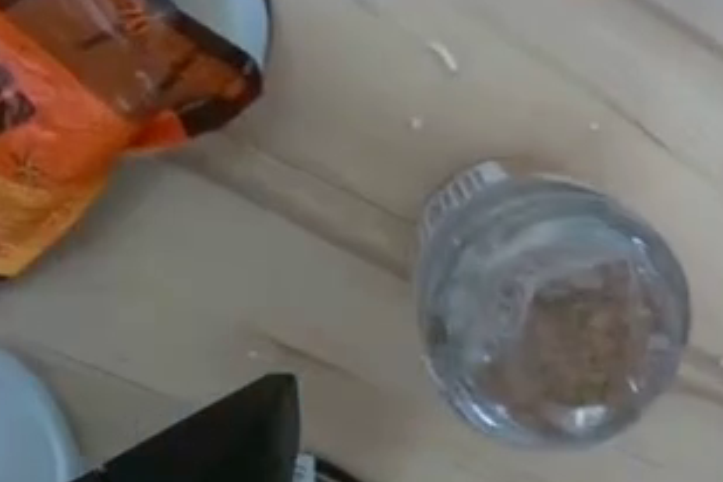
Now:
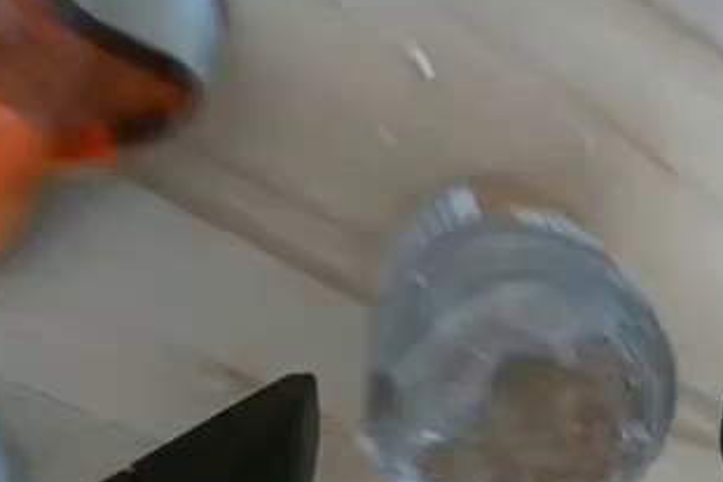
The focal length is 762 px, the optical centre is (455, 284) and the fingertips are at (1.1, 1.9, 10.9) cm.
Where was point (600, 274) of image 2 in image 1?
[621, 215]
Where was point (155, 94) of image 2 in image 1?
[230, 84]
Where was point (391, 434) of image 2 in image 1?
[450, 358]
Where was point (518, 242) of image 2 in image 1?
[547, 192]
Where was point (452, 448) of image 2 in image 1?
[503, 366]
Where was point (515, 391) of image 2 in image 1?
[554, 314]
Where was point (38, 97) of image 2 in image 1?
[127, 86]
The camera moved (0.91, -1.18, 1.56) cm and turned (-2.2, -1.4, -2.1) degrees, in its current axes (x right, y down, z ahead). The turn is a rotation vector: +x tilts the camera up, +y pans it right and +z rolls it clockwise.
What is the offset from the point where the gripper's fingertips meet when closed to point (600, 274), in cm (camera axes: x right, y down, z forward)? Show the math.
In image 1: (621, 215)
Lens distortion: small
Corrected for the turn = (621, 215) rotated by (2.2, 1.4, 2.1) degrees = (644, 191)
Parallax in y = 191 − 274 = -83 px
Pixels from centre = 191 − 284 = -93 px
Depth = (focal length × move down − pixels from centre × move ahead) / parallax = (762 × (-1.18) − (-93) × 1.56) / (-83) = (-899.16 − (-145.08)) / (-83) = -754.08 / (-83) = 9.1 cm
Right of the camera = (x − centre x) × depth / focal length = (600 − 455) × 9.1 / 762 = 1.7 cm
Down from the camera = (y − centre y) × depth / focal length = (274 − 284) × 9.1 / 762 = -0.1 cm
From the fingertips = (right, down, depth) − fingertips = (1.7, -0.1, 9.1) − (1.1, 1.9, 10.9) = (0.6, -2.0, -1.8) cm
Would the fingertips close on that exact spot? no
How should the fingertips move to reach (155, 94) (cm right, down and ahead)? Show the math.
In image 1: (230, 84)
Lens distortion: small
Corrected for the turn = (230, 84) rotated by (2.2, 1.4, 2.1) degrees = (256, 46)
Parallax in x = 256 − 155 = 101 px
Pixels from centre = 256 − 455 = -199 px
Depth = (focal length × move right − pixels from centre × move ahead) / parallax = (762 × 0.91 − (-199) × 1.56) / 101 = (693.42 − (-310.44)) / 101 = 1003.86 / 101 = 9.9 cm
Right of the camera = (x − centre x) × depth / focal length = (155 − 455) × 9.9 / 762 = -3.9 cm
Down from the camera = (y − centre y) × depth / focal length = (94 − 284) × 9.9 / 762 = -2.5 cm
From the fingertips = (right, down, depth) − fingertips = (-3.9, -2.5, 9.9) − (1.1, 1.9, 10.9) = (-5.0, -4.4, -1.0) cm
Would the fingertips close on that exact spot? no
